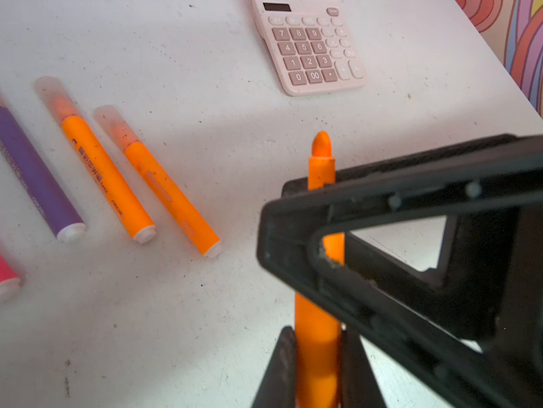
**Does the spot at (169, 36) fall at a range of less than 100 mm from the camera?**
No.

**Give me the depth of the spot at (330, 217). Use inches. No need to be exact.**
I'd say 3 in.

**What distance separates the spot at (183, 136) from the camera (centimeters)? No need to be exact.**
Depth: 26 cm.

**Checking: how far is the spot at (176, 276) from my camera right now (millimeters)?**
It's 222 mm away.

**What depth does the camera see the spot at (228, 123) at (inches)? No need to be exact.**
Roughly 11 in from the viewpoint.

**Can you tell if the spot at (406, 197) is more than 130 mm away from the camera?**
No.

